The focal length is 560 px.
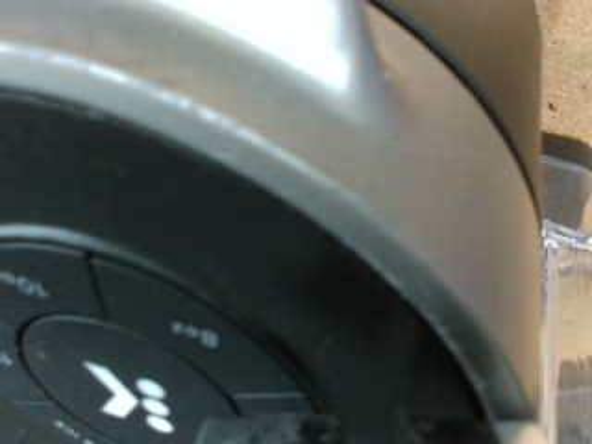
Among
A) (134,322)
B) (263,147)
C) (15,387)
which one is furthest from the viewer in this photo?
(15,387)

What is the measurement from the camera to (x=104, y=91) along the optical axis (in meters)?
0.05

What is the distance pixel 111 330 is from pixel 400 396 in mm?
40

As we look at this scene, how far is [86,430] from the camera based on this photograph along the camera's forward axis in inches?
4.12

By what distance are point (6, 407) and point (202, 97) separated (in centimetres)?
9.1

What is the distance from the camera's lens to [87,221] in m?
0.07

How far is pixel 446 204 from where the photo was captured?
0.06 m

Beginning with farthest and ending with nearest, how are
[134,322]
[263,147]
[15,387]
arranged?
[15,387] > [134,322] > [263,147]

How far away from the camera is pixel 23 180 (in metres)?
0.06

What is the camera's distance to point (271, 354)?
71mm

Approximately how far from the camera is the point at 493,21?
9.7cm

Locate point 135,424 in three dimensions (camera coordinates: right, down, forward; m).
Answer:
(-0.029, 0.034, 0.096)

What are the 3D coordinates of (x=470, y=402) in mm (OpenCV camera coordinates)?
(19, 20, 64)

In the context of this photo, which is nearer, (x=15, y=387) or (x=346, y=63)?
(x=346, y=63)

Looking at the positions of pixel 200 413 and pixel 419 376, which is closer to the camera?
pixel 419 376

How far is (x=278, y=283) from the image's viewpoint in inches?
2.44

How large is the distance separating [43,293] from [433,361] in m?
0.05

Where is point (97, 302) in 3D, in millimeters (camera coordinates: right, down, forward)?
(-28, 11, 75)

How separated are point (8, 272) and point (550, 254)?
204mm

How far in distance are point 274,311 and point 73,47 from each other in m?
0.03

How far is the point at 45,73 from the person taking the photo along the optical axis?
5.2 cm

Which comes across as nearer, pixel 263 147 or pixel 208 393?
pixel 263 147
